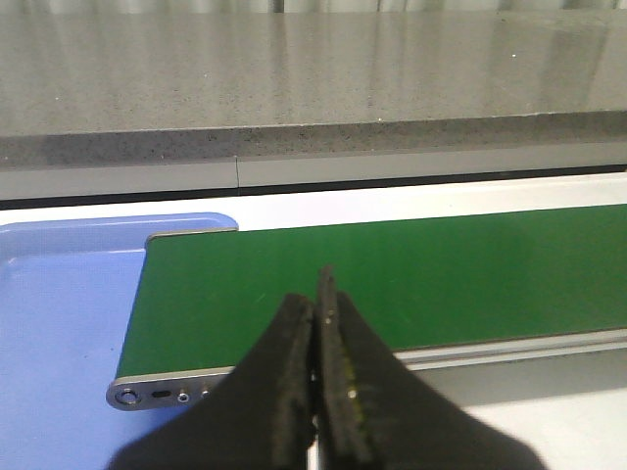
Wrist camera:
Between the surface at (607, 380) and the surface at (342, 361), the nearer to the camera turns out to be the surface at (342, 361).
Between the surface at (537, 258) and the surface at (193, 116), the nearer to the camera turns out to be the surface at (537, 258).
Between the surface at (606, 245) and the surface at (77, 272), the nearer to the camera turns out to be the surface at (606, 245).
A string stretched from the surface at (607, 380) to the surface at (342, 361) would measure 399 millimeters.
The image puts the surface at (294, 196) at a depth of 611 millimeters.
